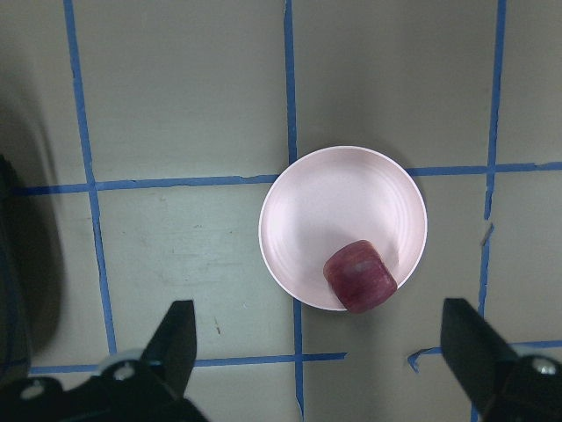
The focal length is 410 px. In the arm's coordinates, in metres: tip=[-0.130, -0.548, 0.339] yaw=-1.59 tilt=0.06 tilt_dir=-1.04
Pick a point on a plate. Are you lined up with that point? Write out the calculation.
Plate: at (342, 195)
Spot straight below the gripper: (290, 193)
Offset right in the picture ≈ 0.062 m
Offset up in the picture ≈ -0.004 m
Picture right, in the arm's axes = (cos(yaw), sin(yaw)) = (cos(-1.59), sin(-1.59)) = (-0.019, -1.000)
Picture up, in the arm's axes = (-sin(yaw), cos(yaw)) = (1.000, -0.019)
Move = offset right * picture right + offset up * picture up = 0.062 * (-0.019, -1.000) + (-0.004) * (1.000, -0.019) = (-0.005, -0.062) m
New position = tip + move = (-0.130, -0.548) + (-0.005, -0.062) = (-0.135, -0.610) m
Length of the move = sqrt((-0.005)^2 + (-0.062)^2) = 0.062 m
Lined up (within 0.02 m)? 0.062 >= 0.02, so no
